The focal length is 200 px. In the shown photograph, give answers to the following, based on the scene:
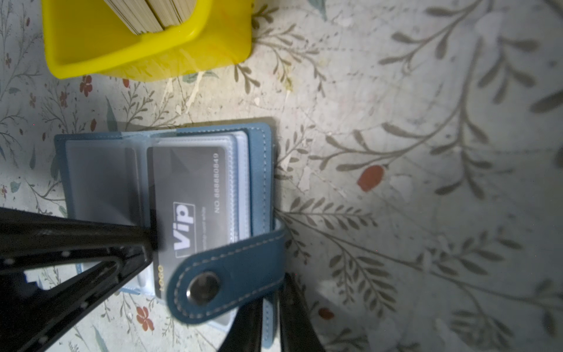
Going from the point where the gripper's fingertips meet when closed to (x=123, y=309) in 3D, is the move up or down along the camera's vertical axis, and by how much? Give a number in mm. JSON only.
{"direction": "down", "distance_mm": 49}

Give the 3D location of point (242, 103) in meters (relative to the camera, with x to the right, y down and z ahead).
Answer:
(-0.015, -0.032, 0.099)

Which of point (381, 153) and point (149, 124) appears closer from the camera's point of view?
point (381, 153)

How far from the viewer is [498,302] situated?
0.218ft

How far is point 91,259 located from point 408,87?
6.08 inches

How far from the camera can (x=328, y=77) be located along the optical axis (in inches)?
3.23

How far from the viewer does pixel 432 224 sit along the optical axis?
0.072 meters

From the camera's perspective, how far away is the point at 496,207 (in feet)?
0.213

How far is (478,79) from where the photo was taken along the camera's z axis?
0.211 ft

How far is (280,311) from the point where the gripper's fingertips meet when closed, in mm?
21

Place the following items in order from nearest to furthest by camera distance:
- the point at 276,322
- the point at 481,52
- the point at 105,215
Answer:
1. the point at 481,52
2. the point at 276,322
3. the point at 105,215

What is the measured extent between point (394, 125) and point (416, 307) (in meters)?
0.066

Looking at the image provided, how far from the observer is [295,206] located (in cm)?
9.2

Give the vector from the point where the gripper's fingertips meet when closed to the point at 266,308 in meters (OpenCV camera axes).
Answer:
(-0.004, 0.008, -0.003)

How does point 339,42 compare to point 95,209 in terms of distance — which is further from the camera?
point 95,209

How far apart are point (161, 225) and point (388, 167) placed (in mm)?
111

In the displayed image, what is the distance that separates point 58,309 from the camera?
0.084 meters

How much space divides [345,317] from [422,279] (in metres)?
0.035

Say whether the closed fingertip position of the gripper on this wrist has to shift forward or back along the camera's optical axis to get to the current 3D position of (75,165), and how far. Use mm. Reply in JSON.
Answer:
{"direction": "forward", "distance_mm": 31}

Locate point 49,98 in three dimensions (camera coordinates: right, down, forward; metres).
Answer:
(-0.199, -0.062, 0.175)

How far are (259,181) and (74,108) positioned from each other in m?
0.180

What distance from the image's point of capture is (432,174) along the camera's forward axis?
71mm

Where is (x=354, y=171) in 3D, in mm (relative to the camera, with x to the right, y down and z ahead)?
(34, 0, 81)

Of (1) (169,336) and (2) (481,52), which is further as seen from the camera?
(1) (169,336)

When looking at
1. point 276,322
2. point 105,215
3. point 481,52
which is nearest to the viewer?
point 481,52

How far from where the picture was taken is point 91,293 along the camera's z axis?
9.0 centimetres

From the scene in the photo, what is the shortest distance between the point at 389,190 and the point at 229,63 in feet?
0.291
